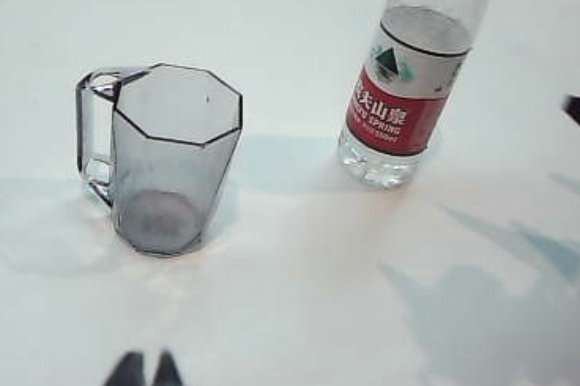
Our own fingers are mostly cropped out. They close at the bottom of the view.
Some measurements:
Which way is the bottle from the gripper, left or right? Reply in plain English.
Right, no doubt.
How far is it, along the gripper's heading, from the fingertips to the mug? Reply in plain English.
338 millimeters or so.
